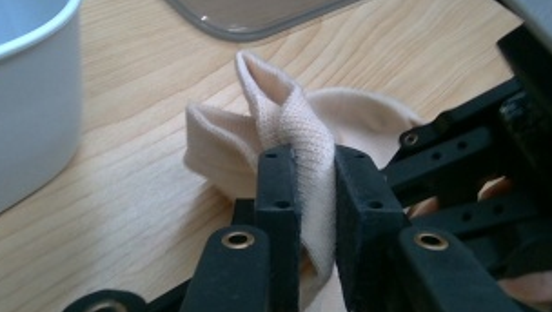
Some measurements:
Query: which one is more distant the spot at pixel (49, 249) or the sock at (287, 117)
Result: Comparing the spot at pixel (49, 249) with the sock at (287, 117), the object at greater depth is the spot at pixel (49, 249).
